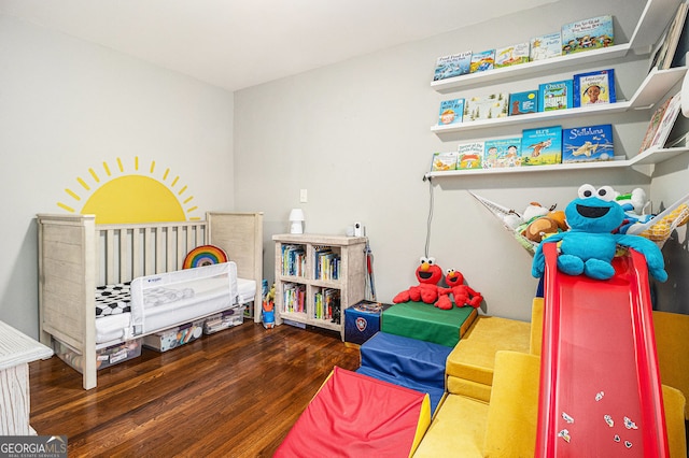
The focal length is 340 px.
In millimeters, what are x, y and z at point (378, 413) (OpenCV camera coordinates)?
(141, 769, 1413)

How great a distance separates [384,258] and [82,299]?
200cm

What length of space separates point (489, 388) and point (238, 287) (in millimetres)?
1994

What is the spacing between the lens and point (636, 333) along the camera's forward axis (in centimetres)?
107

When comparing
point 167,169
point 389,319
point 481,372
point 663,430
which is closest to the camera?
point 663,430

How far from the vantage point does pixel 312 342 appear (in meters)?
2.59

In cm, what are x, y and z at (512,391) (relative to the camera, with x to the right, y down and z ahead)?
(60, 58, 121)

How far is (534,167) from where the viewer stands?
205 cm

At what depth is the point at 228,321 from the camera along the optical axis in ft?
9.41

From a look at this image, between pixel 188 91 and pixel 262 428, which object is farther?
pixel 188 91

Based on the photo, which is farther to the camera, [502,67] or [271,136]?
[271,136]

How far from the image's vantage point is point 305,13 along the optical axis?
221cm

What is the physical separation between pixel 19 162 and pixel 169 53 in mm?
1337

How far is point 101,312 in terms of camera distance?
200 cm

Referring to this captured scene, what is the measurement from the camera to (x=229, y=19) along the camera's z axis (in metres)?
2.28

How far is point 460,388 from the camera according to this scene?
1622mm

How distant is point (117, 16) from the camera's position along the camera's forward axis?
7.33 feet

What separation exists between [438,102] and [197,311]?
7.62ft

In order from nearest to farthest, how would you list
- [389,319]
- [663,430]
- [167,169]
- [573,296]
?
[663,430] → [573,296] → [389,319] → [167,169]

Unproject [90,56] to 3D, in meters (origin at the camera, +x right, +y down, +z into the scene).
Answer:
(-1.91, -1.30, 2.56)

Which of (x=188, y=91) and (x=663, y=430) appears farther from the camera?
(x=188, y=91)

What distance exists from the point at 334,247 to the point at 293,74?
1689mm

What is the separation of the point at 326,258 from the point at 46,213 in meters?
1.97
